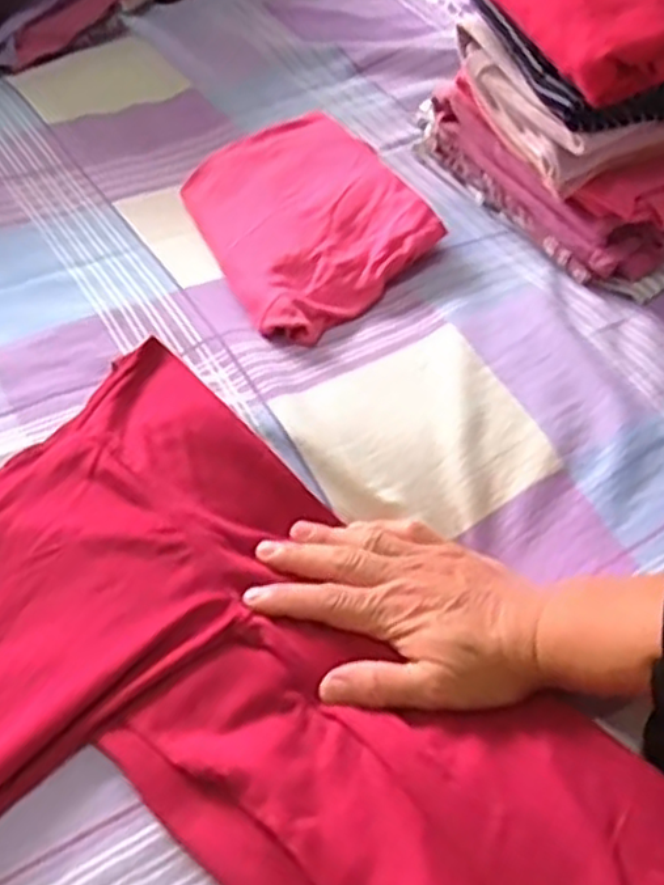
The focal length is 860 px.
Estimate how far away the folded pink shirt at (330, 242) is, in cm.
72.0
